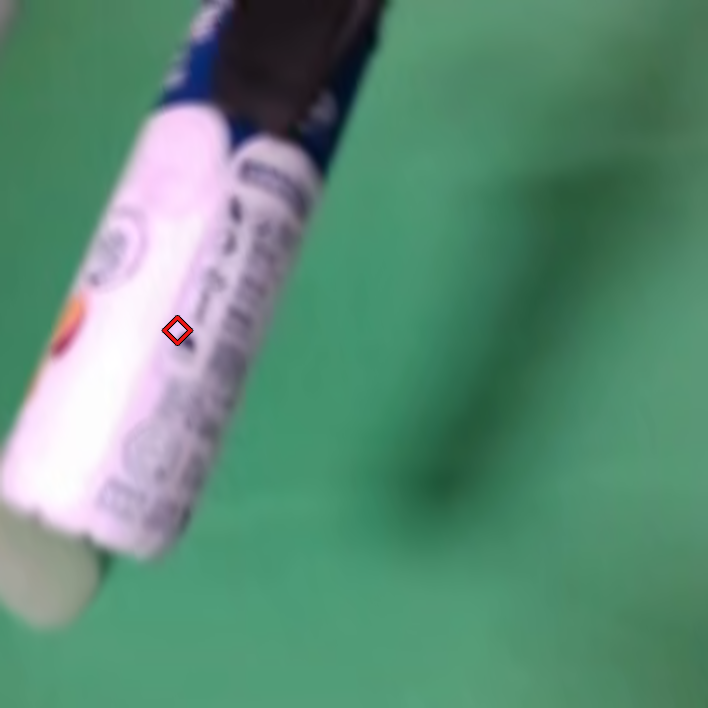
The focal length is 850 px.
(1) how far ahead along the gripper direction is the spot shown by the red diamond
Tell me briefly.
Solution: 10.8 cm or so.
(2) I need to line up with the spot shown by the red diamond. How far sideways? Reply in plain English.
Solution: For the spot shown by the red diamond: 2.0 cm to the left.
